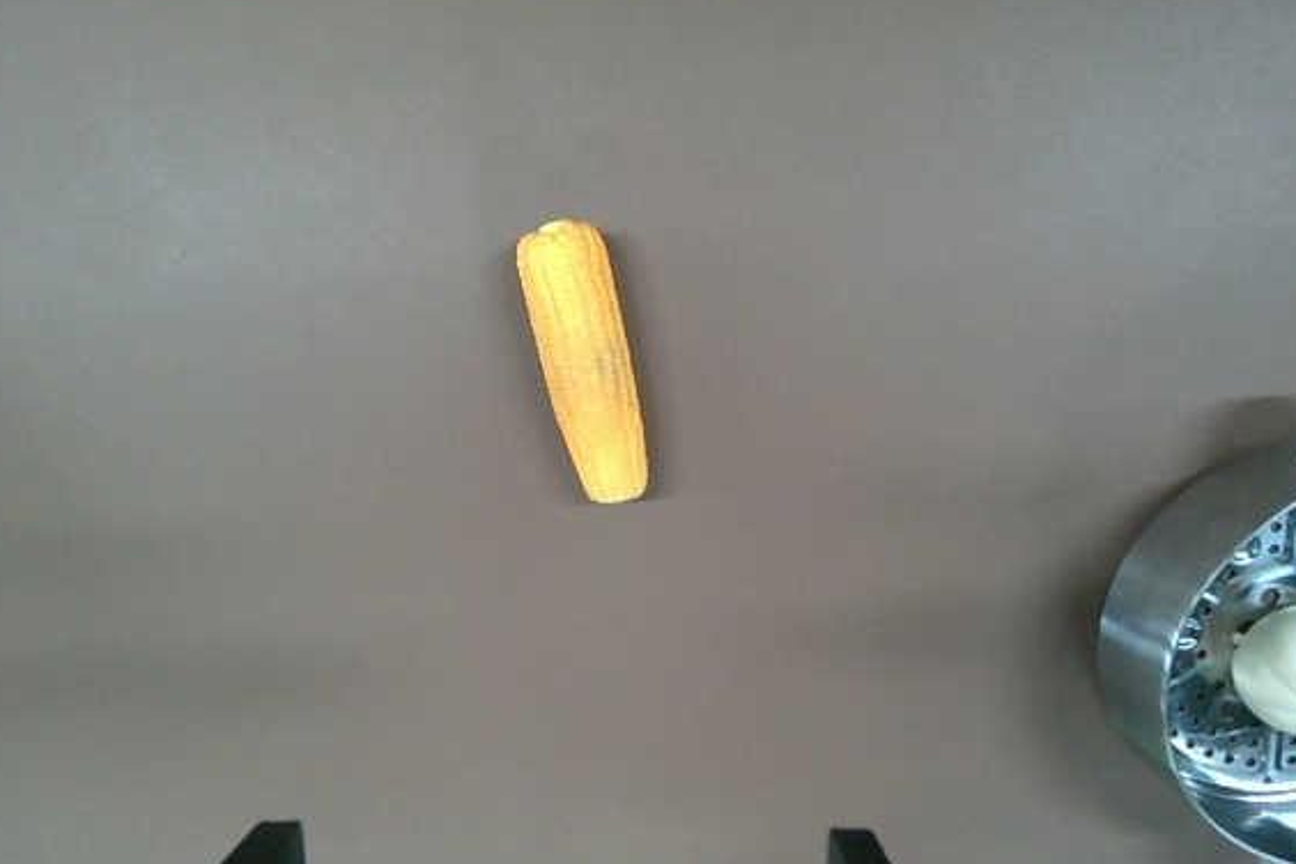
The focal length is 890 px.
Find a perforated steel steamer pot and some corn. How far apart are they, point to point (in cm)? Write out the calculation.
Perforated steel steamer pot: at (1212, 568), depth ~ 45.8 cm
Corn: at (564, 263), depth ~ 46.5 cm
Offset across the image ~ 37.3 cm
Depth offset = 46.5 - 45.8 = 0.7 cm
Distance = sqrt(offset across the image**2 + depth offset**2) = sqrt(37.3**2 + 0.7**2) = 37.3 cm
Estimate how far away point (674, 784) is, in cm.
58.7
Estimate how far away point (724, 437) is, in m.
0.53
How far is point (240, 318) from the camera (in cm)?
51.9
